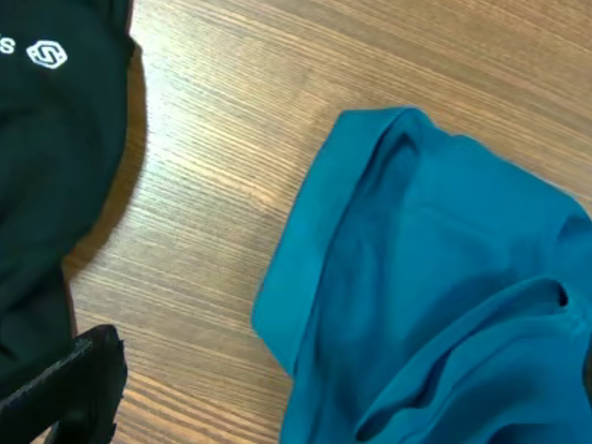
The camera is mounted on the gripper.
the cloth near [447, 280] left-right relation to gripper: Right.
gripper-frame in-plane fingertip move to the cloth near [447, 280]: 5.9 centimetres right, 12.3 centimetres down.
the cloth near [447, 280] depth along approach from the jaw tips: 18.1 centimetres.
